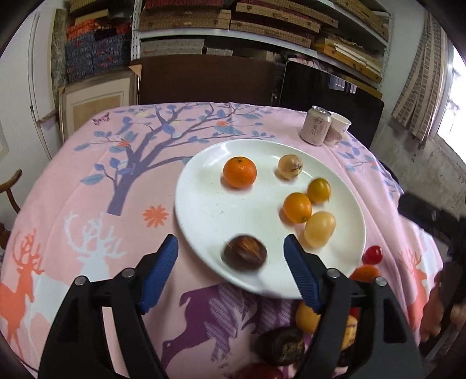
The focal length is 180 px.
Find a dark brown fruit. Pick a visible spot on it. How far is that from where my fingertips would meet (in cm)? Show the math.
Where the fingertips would meet: at (229, 238), depth ≈ 13.1 cm
Dark brown fruit: at (245, 253), depth ≈ 15.4 cm
Ahead = object depth - fingertip depth = 15.4 - 13.1 = 2.3 cm
Right of the fingertips ≈ 1.4 cm
Down from the fingertips ≈ 2.0 cm
Distance = √(ahead² + right² + down²) = √(2.3² + 1.4² + 2.0²) = 3.4 cm
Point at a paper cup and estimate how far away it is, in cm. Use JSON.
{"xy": [340, 124], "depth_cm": 37.0}
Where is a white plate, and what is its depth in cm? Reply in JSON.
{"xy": [212, 213], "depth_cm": 21.3}
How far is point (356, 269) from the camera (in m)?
0.15
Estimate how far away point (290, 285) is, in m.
0.15
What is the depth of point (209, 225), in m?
0.20
